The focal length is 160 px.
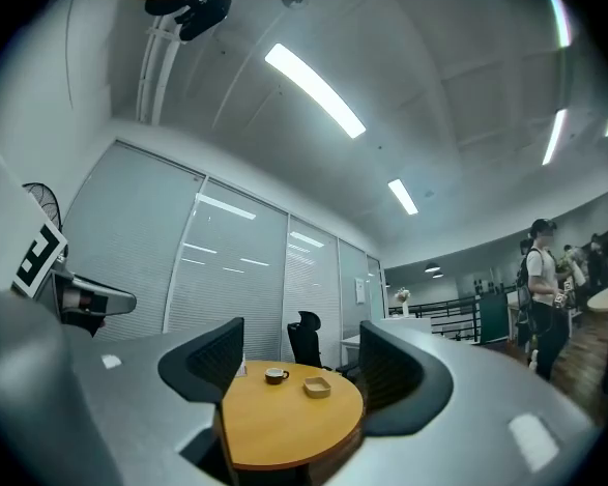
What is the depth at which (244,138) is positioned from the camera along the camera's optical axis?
1.856 metres

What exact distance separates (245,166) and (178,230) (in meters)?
1.114

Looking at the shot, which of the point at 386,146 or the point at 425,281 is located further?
the point at 425,281

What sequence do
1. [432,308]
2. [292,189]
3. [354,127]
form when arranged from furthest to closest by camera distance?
[432,308], [292,189], [354,127]

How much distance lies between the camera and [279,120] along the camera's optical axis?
1.881m

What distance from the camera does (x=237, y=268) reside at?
1381 millimetres

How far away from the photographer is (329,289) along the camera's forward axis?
2.154 m

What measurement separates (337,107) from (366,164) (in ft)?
5.254

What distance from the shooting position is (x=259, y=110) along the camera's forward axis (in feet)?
5.031

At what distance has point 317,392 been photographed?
531mm

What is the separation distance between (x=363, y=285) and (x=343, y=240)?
0.961 metres

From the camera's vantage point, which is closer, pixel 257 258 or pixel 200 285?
pixel 200 285

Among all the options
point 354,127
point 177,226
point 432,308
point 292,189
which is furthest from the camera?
point 432,308

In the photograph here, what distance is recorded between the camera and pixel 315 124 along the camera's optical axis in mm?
1958

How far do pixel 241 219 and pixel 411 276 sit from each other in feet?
18.840

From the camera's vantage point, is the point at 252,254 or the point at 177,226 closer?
the point at 177,226

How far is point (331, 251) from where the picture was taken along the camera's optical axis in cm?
243.9

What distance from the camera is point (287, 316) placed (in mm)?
1570

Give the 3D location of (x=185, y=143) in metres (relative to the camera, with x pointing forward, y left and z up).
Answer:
(1.278, 1.252, 1.066)

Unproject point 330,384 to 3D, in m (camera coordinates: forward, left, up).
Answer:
(0.651, -0.143, -0.751)

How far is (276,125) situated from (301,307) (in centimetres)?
246.5

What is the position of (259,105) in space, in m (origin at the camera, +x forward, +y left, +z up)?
(1.555, 0.551, 1.716)

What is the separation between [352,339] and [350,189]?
270.9 cm
